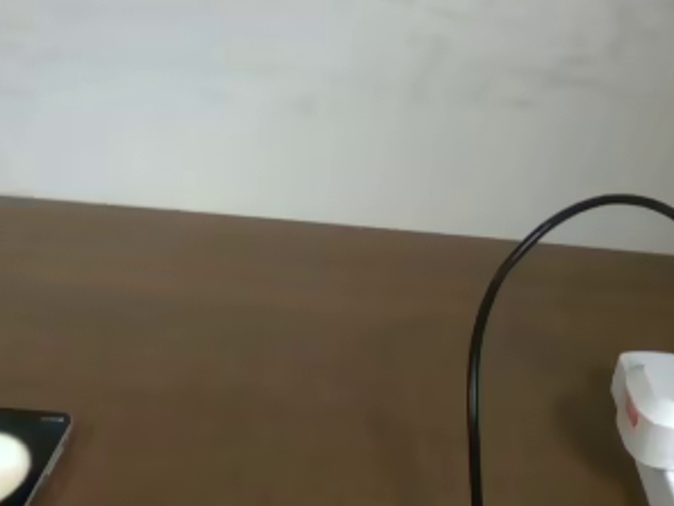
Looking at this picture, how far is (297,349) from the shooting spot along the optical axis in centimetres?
45.7

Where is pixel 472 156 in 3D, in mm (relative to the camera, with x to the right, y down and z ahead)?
(108, -77, 603)

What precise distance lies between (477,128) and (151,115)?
10.39 inches

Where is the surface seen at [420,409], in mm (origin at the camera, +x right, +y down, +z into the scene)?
(46, 87, 410)

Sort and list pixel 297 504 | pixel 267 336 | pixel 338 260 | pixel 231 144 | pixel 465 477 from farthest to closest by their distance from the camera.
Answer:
pixel 231 144, pixel 338 260, pixel 267 336, pixel 465 477, pixel 297 504

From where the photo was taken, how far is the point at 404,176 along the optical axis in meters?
0.615

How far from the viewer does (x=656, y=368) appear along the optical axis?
0.354 metres

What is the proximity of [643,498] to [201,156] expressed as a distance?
1.397 ft

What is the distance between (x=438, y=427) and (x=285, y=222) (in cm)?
28.6

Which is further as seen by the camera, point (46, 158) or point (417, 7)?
point (46, 158)

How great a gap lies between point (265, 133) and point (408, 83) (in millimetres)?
122

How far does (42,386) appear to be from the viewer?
40.8 cm

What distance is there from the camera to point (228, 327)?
0.476 m

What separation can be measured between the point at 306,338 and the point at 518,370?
13.3 centimetres

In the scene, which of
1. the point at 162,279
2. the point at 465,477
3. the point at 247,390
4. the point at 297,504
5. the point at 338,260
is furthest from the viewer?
the point at 338,260

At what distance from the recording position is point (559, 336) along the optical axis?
0.491 metres

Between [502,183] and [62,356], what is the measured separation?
0.365 metres

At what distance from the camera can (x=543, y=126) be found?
1.932 feet

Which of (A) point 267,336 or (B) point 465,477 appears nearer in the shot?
(B) point 465,477

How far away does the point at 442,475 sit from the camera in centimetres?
36.2

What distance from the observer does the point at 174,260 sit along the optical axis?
557mm

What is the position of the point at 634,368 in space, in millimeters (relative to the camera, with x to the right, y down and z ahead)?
(147, 57, 365)
